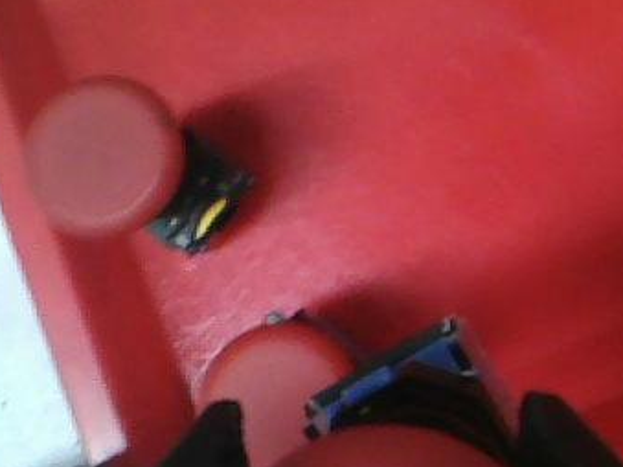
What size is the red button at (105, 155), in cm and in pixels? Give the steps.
True size ≈ 3.7 cm
Edges: (29, 181), (179, 131)
Size in pixels = √((179 - 29)² + (181 - 131)²) = 158 px
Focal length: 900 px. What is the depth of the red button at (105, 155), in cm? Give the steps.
Depth = focal length × true size / size in pixels = 900 × 3.7 / 158 = 21.1 cm
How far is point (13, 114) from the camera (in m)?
0.267
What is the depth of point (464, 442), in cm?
9.4
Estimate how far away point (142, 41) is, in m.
0.295
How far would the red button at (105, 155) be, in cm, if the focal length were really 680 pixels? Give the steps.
Depth = focal length × true size / size in pixels = 680 × 3.7 / 158 = 15.9 cm
